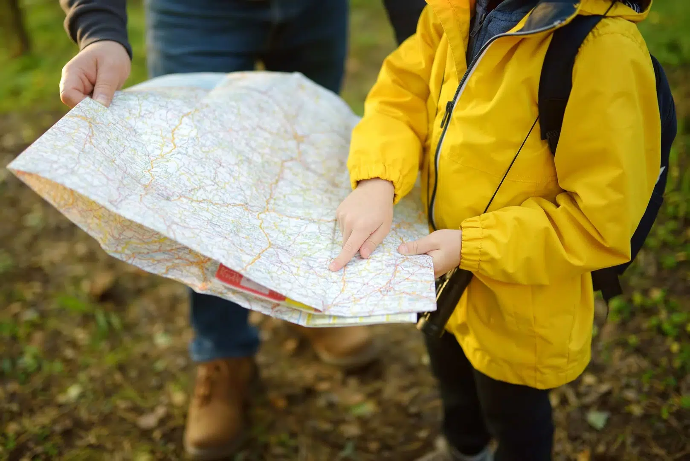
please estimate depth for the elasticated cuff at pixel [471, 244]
93.9 centimetres, roughly.
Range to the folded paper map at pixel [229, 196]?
Close to 99.2 centimetres.
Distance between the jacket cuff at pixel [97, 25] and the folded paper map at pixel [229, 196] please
~33.7 centimetres
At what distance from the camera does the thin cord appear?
Its depth is about 94.2 centimetres.
